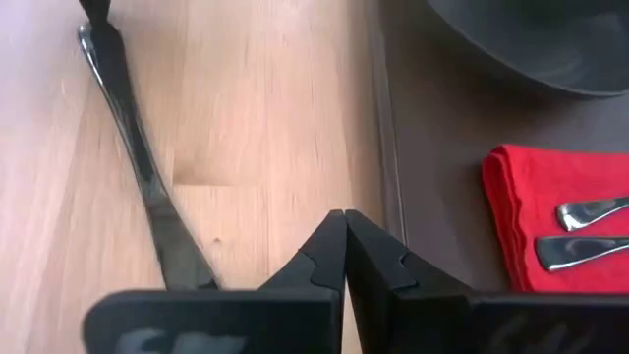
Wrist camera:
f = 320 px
**Question:** How far from the camera would you say the surface at (339, 230) is? Measure in inches.
**Answer:** about 3.5 inches

**Question:** Straight-line distance, the surface at (360, 102) to the surface at (567, 155)? Measure in inches.
**Answer:** about 5.6 inches

**Question:** Could you estimate how far the surface at (567, 155) is from the camera? Measure in inches.
**Answer:** about 8.2 inches

